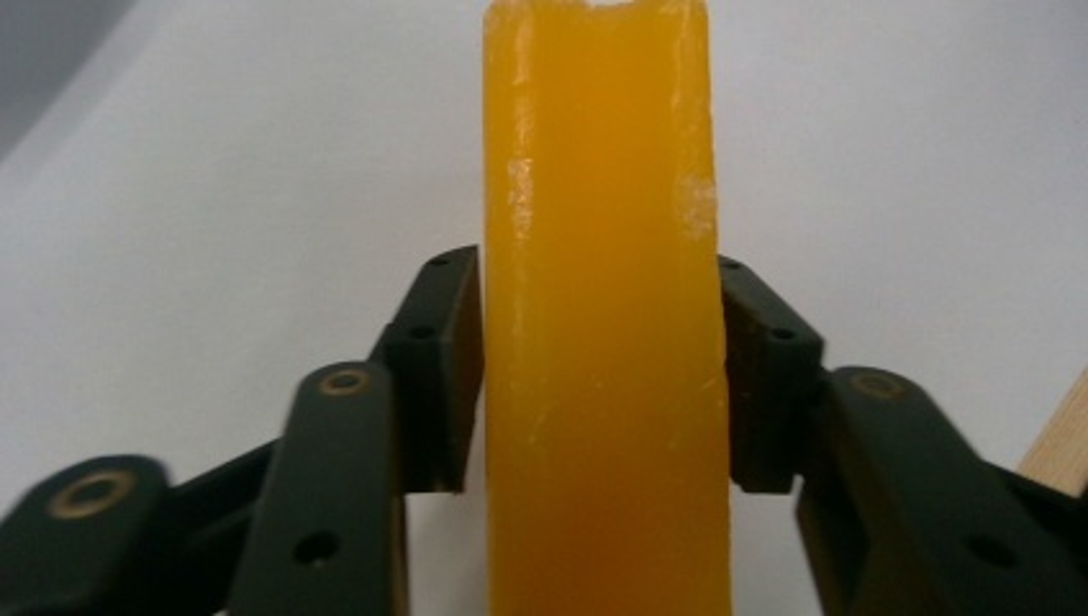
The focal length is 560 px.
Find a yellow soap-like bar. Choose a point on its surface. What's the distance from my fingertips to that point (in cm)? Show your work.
Where the fingertips would meet: at (593, 318), depth ≈ 11.2 cm
Yellow soap-like bar: at (606, 337), depth ≈ 6.4 cm
Ahead = object depth − fingertip depth = 6.4 − 11.2 = -4.8 cm
Right of the fingertips ≈ -0.3 cm
Down from the fingertips ≈ 0.1 cm
Straight-line distance = √(ahead² + right² + down²) = √((-4.8)² + (-0.3)² + 0.1²) = 4.8 cm
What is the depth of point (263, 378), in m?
0.131
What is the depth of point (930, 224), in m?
0.139
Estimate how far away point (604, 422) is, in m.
0.063
